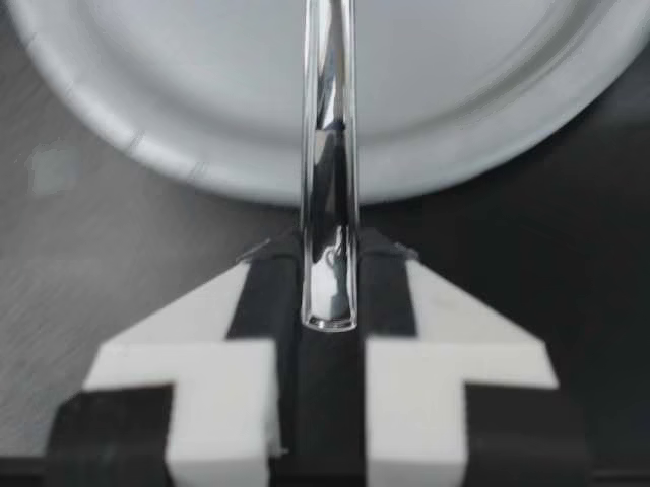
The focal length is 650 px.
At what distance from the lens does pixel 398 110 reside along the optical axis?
22.8 cm

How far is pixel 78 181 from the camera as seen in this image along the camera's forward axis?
0.813ft

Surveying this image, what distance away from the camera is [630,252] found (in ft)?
0.717

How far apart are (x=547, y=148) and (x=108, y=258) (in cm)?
16.4

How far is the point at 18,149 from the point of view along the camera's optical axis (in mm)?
253

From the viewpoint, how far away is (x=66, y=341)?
9.40 inches

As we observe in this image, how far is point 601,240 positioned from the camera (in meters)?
0.220

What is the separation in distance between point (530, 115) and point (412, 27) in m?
0.055

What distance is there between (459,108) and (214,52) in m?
0.092

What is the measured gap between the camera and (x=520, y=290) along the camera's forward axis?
0.725 ft

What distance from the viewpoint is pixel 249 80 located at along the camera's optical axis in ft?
0.776

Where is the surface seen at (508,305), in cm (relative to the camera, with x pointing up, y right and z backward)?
(-1.8, 6.4, -22.1)

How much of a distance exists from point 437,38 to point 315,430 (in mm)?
146

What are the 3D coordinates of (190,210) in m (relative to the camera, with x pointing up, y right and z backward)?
(0.016, -0.049, -0.240)

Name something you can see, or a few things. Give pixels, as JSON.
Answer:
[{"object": "plate", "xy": [203, 100]}, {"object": "fork handle", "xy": [330, 152]}]
